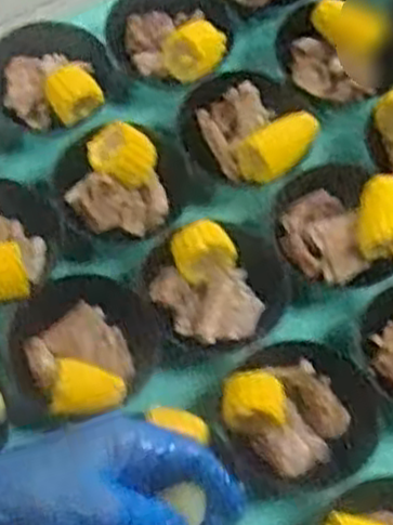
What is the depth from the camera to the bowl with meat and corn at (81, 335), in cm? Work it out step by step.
Opposite edges: (5, 343), (160, 343)
Actual size parallel to the image plane ≈ 14.7 cm
Apparent size = 160 - 5 = 155 px
Focal length ≈ 810 px
Depth = focal length · actual size / apparent size = 810 · 14.7 / 155 = 76.8 cm
